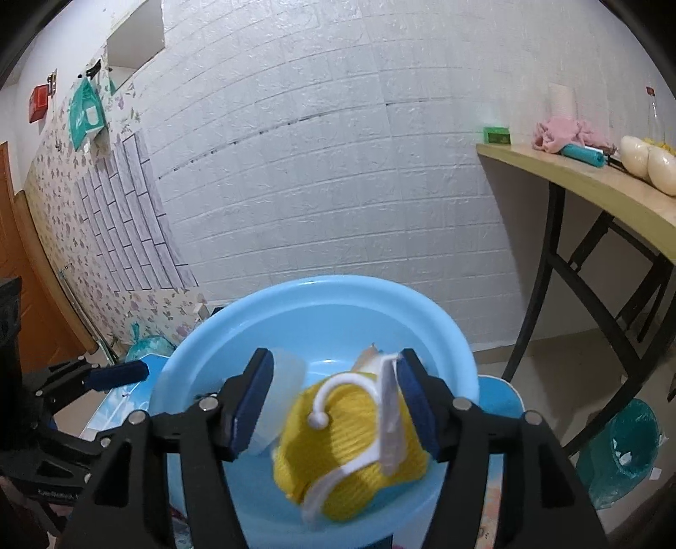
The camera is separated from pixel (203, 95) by 19 in.
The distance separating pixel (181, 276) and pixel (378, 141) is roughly 31 in.
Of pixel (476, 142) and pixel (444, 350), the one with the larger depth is pixel (476, 142).
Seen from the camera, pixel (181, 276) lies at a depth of 32 in.
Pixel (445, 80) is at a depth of 16 in.
